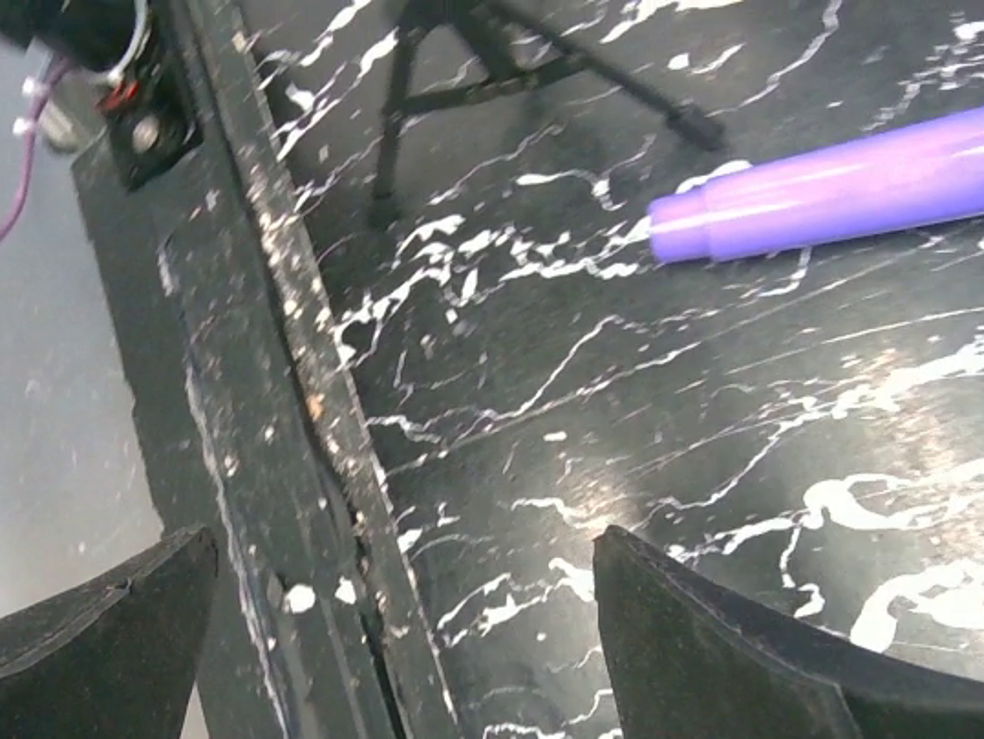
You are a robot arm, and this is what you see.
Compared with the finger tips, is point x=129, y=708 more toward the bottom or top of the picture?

Point x=129, y=708 is nearer the bottom of the picture than the finger tips.

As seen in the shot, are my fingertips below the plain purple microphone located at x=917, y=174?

Yes.

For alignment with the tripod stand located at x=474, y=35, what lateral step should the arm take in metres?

Estimate: 0.028 m right.

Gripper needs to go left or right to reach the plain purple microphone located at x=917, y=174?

Right, no doubt.

